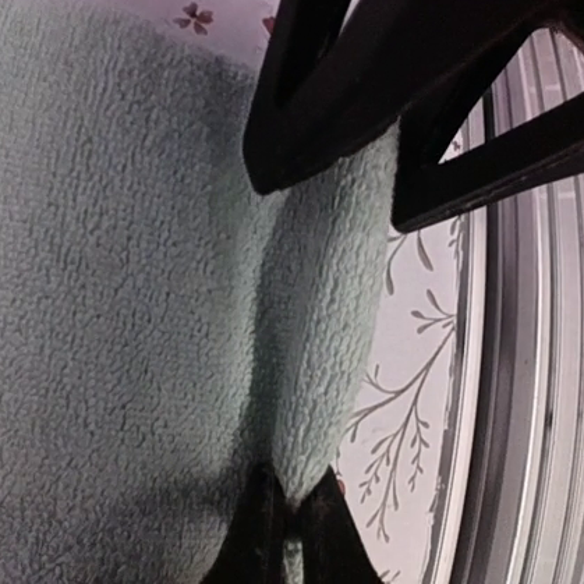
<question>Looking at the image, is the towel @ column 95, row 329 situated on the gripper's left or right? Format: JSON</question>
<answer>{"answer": "left"}</answer>
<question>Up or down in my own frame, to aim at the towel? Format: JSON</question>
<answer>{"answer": "up"}</answer>
